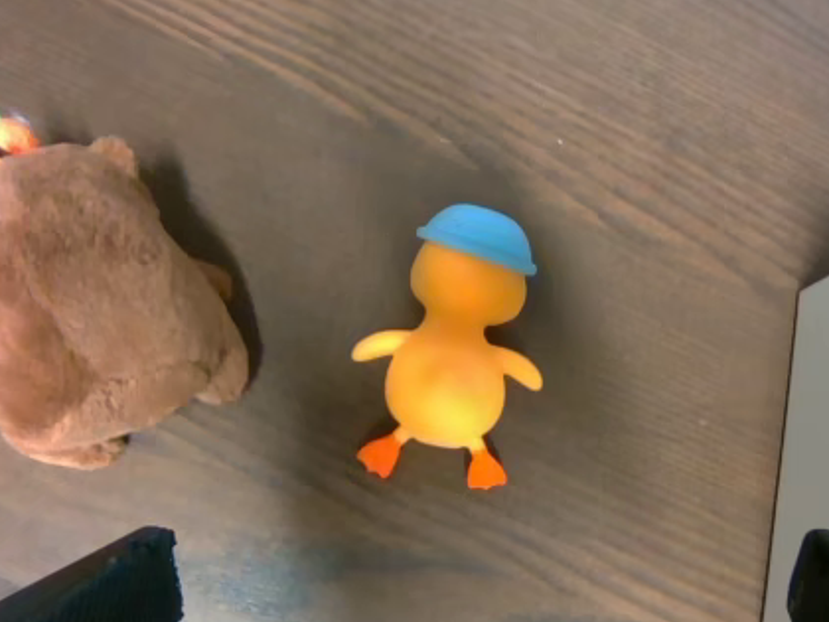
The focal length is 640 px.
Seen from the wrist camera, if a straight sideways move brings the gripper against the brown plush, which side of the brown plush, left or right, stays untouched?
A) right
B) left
B)

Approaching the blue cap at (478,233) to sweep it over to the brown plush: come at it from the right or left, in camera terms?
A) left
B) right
B)

